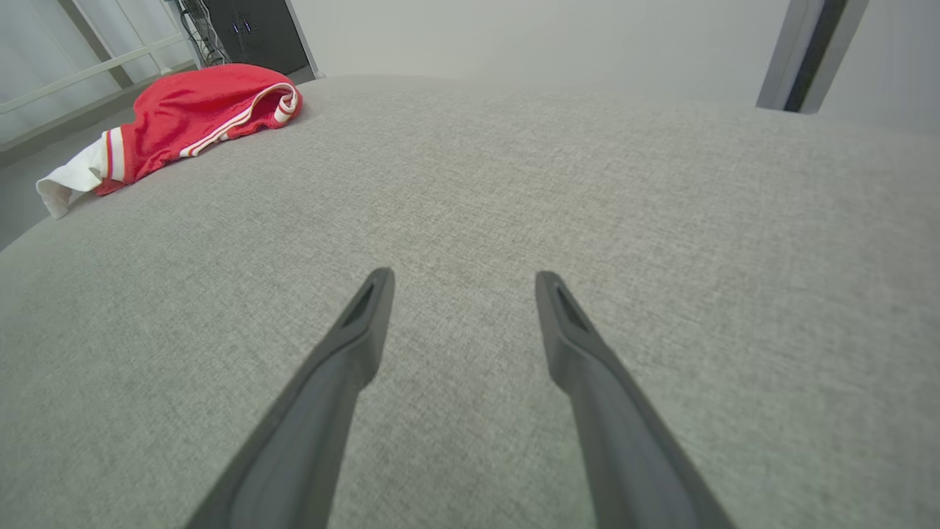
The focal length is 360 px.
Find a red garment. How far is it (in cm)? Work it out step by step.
Pixel: (203, 107)
Edge pixels: (107, 146), (286, 77)
Size in the image = √((286 − 107)² + (146 − 77)²) = 192 px
Physical size ≈ 17.6 cm
Distance from the camera = focal length × physical size ÷ size in the image = 360 × 17.6 ÷ 192 = 33.0 cm
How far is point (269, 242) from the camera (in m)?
0.201
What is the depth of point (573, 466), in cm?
10.0
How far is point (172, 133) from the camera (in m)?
0.352
